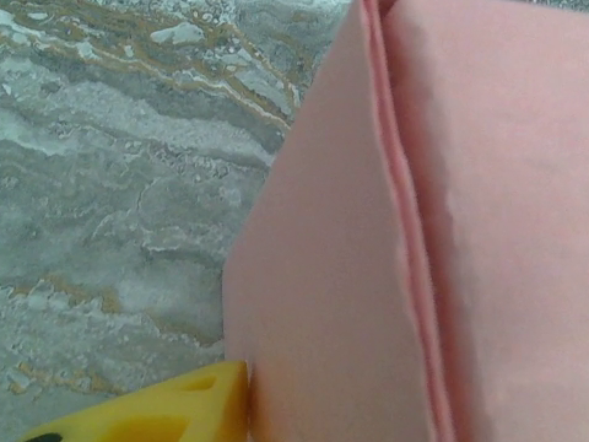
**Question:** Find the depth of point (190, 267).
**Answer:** 13 cm

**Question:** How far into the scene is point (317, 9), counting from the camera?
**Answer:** 17 cm

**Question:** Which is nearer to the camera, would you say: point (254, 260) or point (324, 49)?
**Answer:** point (254, 260)

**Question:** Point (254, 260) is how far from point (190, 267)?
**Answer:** 3 cm

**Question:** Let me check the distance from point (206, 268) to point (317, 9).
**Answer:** 10 cm

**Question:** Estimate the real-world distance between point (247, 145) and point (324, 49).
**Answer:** 5 cm

